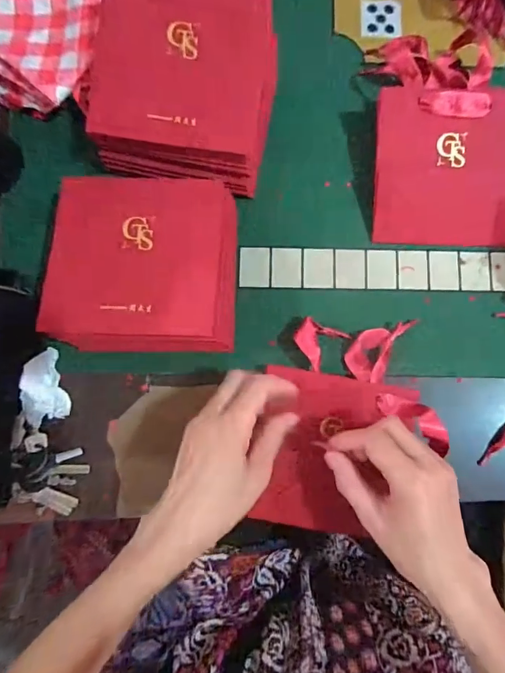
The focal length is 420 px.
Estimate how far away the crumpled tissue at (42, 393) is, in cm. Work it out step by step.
Opposite edges: (46, 348), (64, 418)
Real size ≈ 6.6 cm
Apparent size = √((64 - 46)² + (418 - 348)²) = 72 px
Depth = focal length · real size / apparent size = 420 · 6.6 / 72 = 38.5 cm
